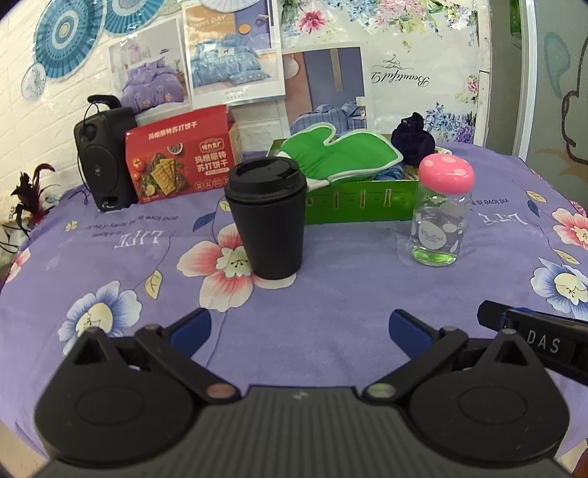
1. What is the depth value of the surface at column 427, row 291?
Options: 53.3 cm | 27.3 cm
27.3 cm
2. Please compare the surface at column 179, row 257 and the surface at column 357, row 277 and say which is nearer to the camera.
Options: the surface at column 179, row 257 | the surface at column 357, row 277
the surface at column 357, row 277
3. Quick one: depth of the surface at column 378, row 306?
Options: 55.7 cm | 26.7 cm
26.7 cm
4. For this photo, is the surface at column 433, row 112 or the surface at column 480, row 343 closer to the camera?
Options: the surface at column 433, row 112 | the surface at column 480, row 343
the surface at column 480, row 343
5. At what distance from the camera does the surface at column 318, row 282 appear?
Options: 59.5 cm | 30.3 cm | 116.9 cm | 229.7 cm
30.3 cm
